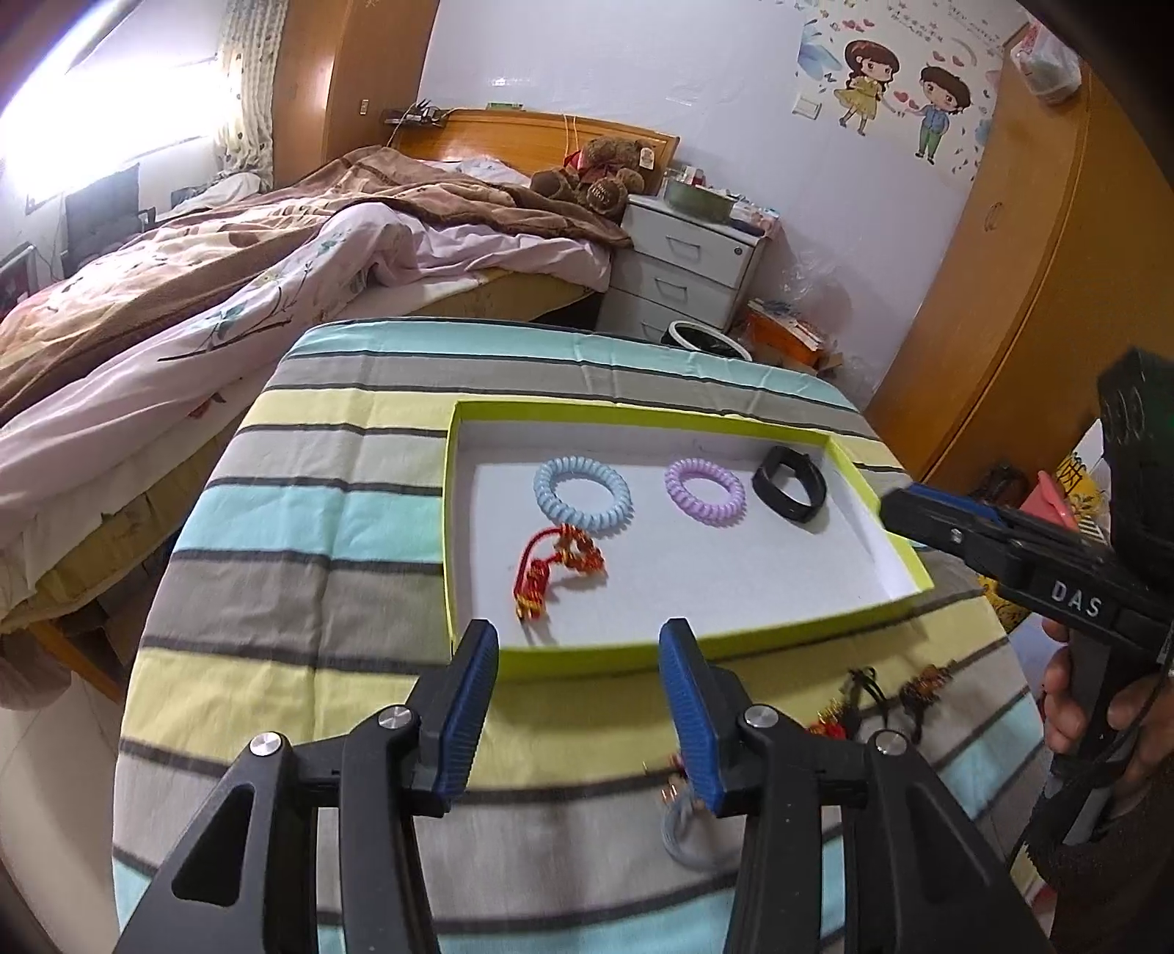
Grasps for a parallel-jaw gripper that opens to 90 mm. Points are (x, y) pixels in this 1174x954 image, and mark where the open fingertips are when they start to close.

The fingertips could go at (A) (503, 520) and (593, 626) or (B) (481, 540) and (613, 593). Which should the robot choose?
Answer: A

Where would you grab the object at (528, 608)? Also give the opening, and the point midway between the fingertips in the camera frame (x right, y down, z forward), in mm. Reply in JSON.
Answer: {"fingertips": [[510, 538], [580, 602]], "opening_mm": 47, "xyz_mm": [-18, 26, 208]}

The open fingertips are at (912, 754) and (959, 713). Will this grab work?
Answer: No

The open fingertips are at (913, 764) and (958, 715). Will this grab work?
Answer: No

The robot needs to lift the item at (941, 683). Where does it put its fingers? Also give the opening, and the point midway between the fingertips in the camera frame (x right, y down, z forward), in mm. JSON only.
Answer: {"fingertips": [[880, 682], [947, 700]], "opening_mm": 65, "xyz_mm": [194, 104, 194]}

